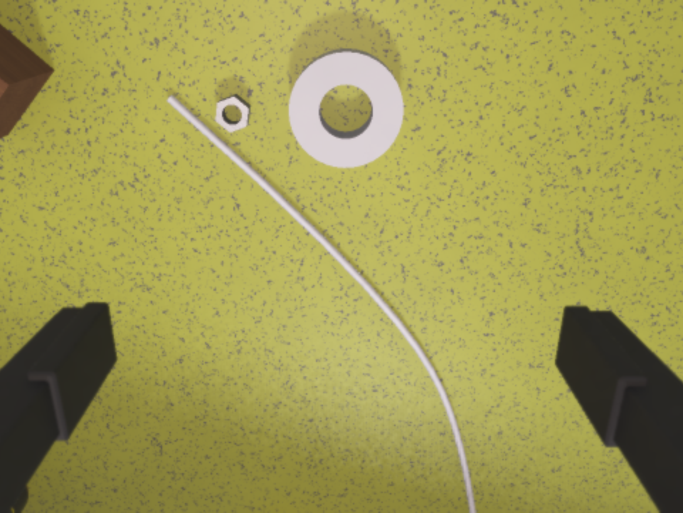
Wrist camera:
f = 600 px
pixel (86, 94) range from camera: 37.0 cm
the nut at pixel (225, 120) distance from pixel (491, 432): 31.3 cm
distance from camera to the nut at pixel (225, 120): 36.9 cm
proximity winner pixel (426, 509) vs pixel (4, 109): pixel (4, 109)
